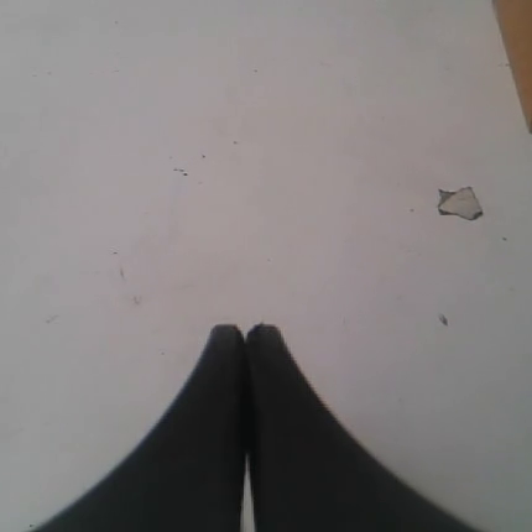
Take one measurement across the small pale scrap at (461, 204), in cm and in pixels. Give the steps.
Physical size ≈ 2.1 cm
Opposite edges: (438, 204), (479, 204)
Apparent size = 479 - 438 = 41 px
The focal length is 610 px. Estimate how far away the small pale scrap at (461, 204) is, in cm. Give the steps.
Depth = focal length × physical size / apparent size = 610 × 2.1 / 41 = 31.2 cm
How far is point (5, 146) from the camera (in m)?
0.344
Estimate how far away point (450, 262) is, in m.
0.292
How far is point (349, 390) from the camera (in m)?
0.249
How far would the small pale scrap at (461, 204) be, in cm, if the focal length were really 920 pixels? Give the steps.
Depth = focal length × physical size / apparent size = 920 × 2.1 / 41 = 47.1 cm
